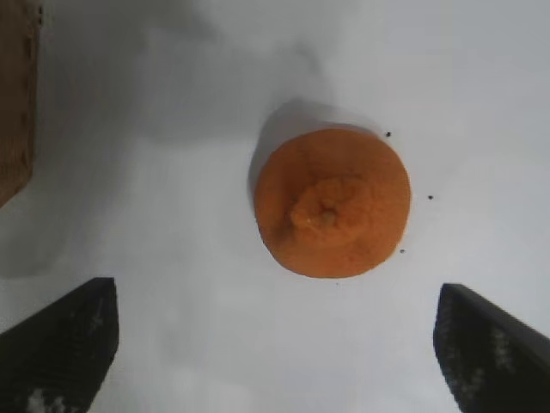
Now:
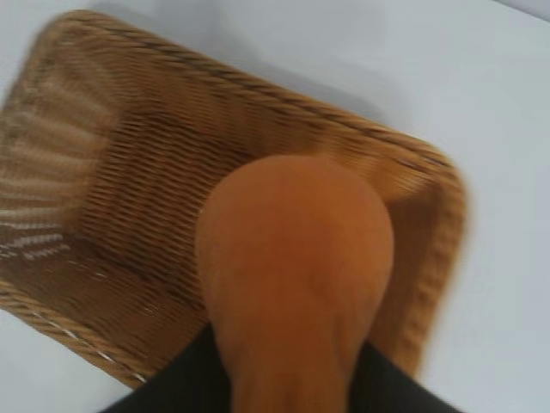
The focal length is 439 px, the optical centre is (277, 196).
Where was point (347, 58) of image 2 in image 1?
out of view
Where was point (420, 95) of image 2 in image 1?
out of view
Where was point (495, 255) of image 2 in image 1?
[254, 22]
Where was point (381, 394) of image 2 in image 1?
on the gripper
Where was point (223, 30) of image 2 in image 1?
out of view
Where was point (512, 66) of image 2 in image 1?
out of view
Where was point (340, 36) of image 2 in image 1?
out of view
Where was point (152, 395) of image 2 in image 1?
on the gripper
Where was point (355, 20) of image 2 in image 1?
out of view
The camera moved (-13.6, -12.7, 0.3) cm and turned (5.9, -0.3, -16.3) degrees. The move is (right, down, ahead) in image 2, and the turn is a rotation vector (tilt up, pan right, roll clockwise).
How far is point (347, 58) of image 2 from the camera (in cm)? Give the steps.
Same point in image 1: out of view, so can't triangulate
Depth by eye ≈ 33.2 cm
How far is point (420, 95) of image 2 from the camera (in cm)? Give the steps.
Same point in image 1: out of view, so can't triangulate
Depth by eye ≈ 32.4 cm
